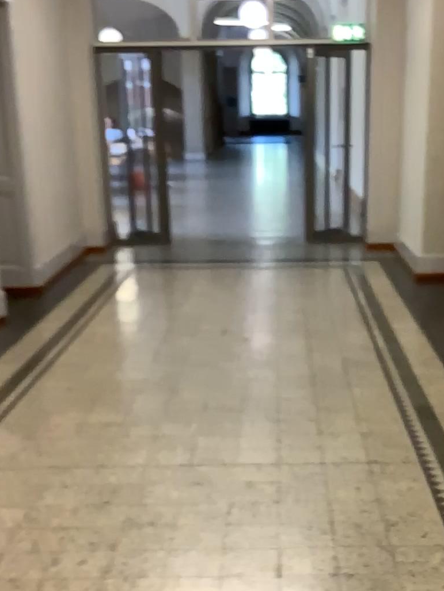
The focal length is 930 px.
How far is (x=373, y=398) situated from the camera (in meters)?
4.86

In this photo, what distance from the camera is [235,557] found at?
3.22m

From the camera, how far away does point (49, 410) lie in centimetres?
483

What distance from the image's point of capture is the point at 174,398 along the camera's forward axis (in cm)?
498

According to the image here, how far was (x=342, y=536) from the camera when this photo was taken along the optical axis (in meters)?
3.35

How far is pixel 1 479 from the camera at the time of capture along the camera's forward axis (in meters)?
3.96

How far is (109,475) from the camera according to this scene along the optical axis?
3.98 meters
